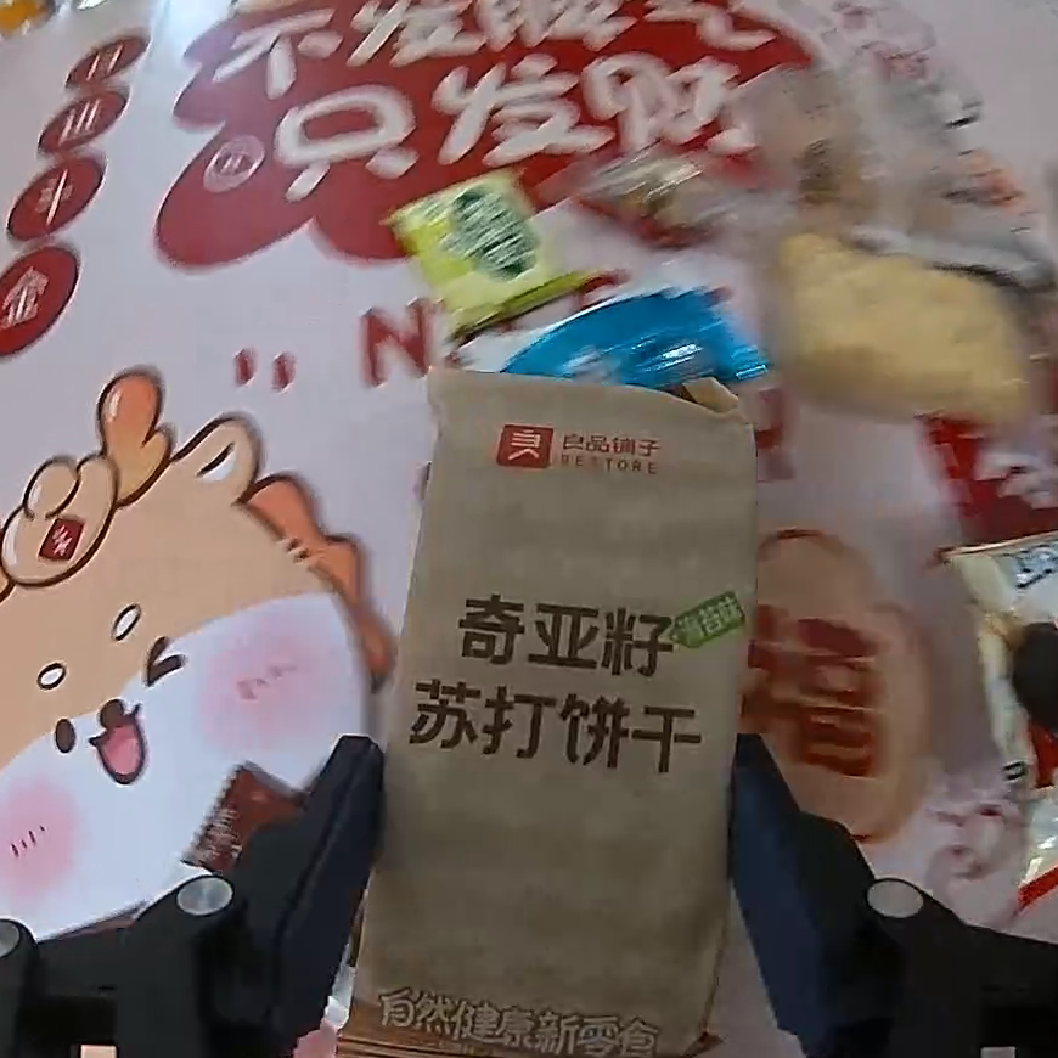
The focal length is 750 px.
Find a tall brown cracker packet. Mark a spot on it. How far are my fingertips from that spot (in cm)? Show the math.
Where the fingertips would meet: pixel (537, 760), depth ≈ 13.1 cm
Tall brown cracker packet: pixel (546, 896), depth ≈ 10.2 cm
Ahead = object depth − fingertip depth = 10.2 − 13.1 = -2.9 cm
Right of the fingertips ≈ 0.1 cm
Down from the fingertips ≈ 1.4 cm
Total distance = √(ahead² + right² + down²) = √((-2.9)² + 0.1² + 1.4²) = 3.2 cm
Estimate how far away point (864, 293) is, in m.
0.206
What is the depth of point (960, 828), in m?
0.180
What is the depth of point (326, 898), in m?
0.083
